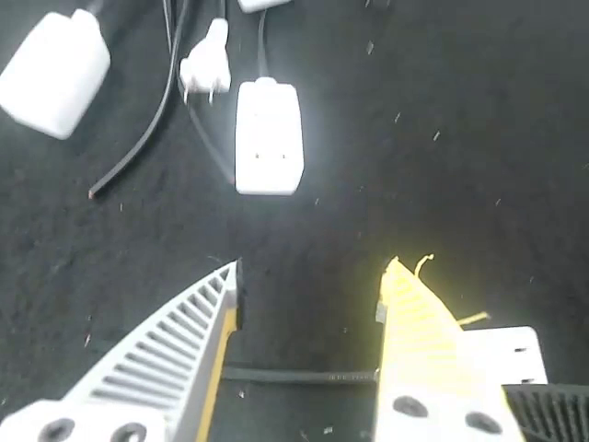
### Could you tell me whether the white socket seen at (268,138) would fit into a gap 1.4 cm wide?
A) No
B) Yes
A

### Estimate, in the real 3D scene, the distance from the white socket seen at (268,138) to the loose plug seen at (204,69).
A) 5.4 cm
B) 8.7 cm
A

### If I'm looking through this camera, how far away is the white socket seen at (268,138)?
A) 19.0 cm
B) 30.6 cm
A

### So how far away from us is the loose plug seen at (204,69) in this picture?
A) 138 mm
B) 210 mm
B

